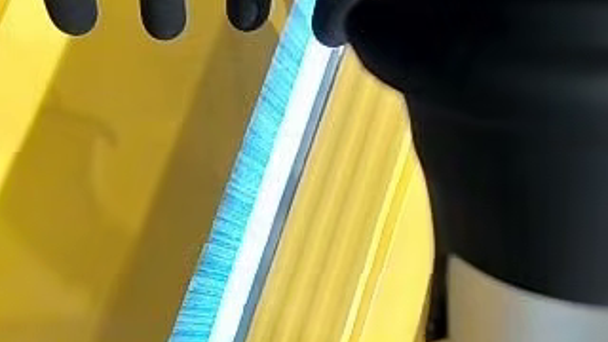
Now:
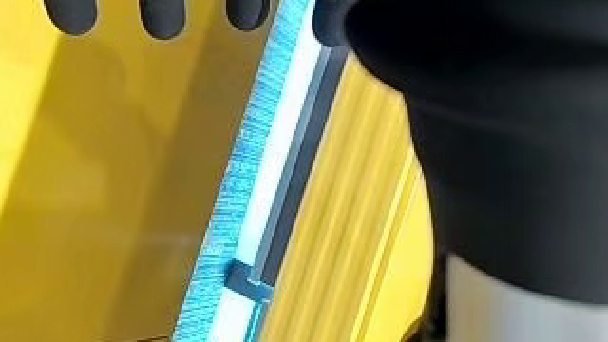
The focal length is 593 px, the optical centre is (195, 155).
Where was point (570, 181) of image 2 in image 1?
on the gripper
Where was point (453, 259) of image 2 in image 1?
on the gripper
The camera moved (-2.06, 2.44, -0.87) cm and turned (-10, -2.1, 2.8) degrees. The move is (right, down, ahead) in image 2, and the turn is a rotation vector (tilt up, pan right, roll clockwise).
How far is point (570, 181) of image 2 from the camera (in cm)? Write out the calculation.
Match in image 1: it moves with the camera, so can't triangulate
Depth ≈ 5.6 cm
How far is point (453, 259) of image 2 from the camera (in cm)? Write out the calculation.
Match in image 1: it moves with the camera, so can't triangulate
Depth ≈ 7.2 cm
